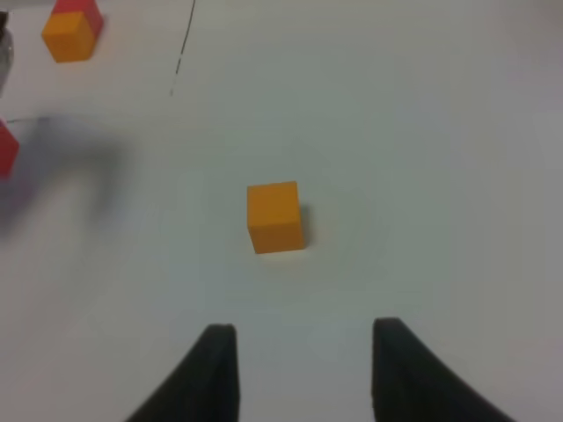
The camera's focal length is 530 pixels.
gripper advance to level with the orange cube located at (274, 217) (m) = 0.26
